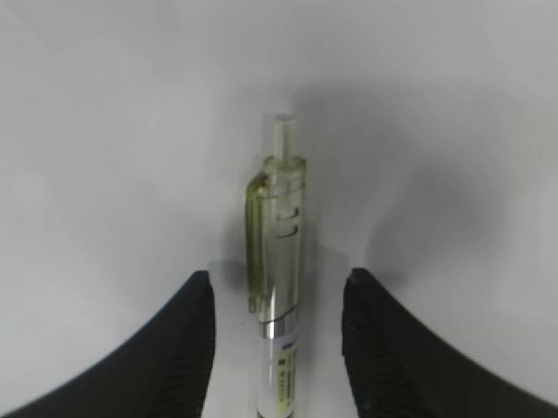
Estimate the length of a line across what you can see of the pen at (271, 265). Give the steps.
Physical size ~ 1.5 cm
Opposite edges: (246, 264), (300, 267)
Size in the image = sqrt((300 - 246)**2 + (267 - 264)**2) = 54 px
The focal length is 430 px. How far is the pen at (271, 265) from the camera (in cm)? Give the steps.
Depth = focal length * physical size / size in the image = 430 * 1.5 / 54 = 11.9 cm
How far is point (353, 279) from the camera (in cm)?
10.5
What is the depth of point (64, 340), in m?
0.143
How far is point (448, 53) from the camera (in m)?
0.102
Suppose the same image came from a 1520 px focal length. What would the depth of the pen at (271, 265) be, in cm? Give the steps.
Depth = focal length * physical size / size in the image = 1520 * 1.5 / 54 = 42.2 cm
